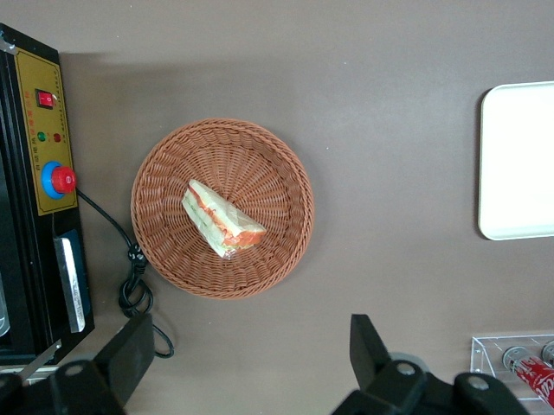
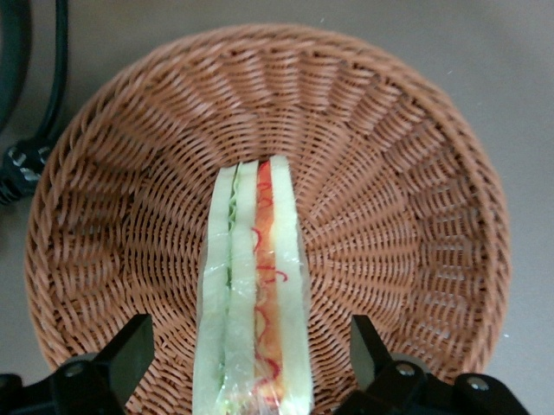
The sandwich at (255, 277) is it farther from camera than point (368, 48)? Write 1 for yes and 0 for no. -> 0
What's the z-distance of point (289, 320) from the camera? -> 0.152 m, roughly.
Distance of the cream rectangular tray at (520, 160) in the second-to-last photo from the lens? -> The cream rectangular tray at (520, 160) in the second-to-last photo sits about 0.577 m away.
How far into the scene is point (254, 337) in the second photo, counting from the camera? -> About 0.146 m.
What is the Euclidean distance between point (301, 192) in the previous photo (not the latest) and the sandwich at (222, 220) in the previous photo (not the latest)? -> roughly 0.133 m
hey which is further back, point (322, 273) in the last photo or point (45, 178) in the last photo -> That's point (322, 273) in the last photo.
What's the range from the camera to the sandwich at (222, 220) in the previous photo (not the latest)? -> Roughly 0.483 m.
